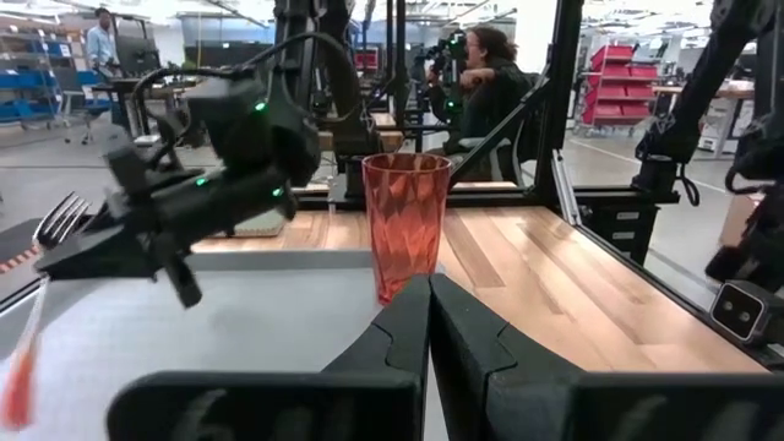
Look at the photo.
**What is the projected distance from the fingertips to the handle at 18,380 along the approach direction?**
About 172mm along the axis.

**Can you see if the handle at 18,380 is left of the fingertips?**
yes

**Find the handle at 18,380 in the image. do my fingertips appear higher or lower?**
In the image, the fingertips appear higher than the handle at 18,380.

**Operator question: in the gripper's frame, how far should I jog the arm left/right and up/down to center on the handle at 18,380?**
You'd move 331mm left and 184mm down.

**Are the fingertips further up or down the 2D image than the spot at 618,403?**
In the 2D image, the fingertips appear further up.

